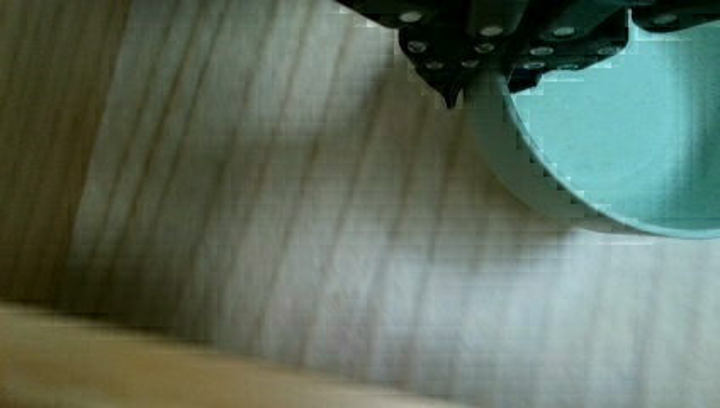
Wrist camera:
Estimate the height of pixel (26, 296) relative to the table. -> About 0.022 metres.
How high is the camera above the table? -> About 0.230 metres.
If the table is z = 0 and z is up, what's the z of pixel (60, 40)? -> About 0.042 metres.
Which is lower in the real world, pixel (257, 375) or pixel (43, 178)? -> Pixel (43, 178).
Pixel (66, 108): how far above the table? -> About 0.028 metres.
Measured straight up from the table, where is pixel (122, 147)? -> About 0.000 metres.
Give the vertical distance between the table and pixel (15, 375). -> About 0.098 metres.
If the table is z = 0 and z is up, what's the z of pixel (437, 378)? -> About 0.000 metres.
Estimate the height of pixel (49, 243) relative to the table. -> About 0.016 metres.
